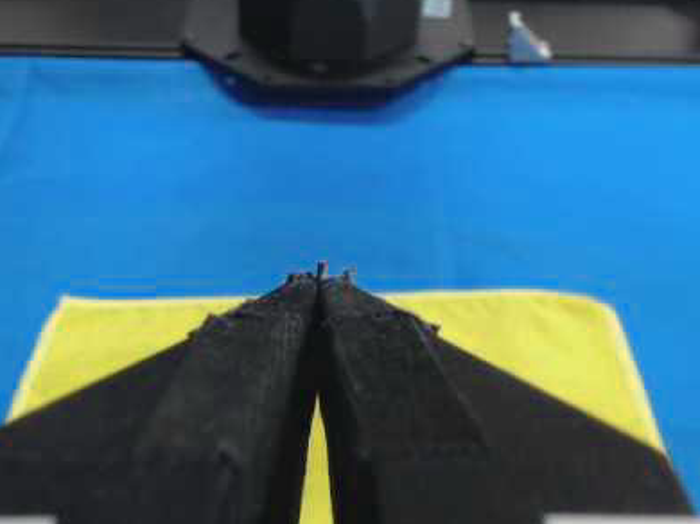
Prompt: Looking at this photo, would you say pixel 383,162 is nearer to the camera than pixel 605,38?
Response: yes

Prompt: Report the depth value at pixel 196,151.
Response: 718mm

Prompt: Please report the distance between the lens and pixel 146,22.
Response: 862mm

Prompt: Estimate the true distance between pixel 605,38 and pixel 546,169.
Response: 208mm

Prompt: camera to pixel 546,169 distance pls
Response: 709mm

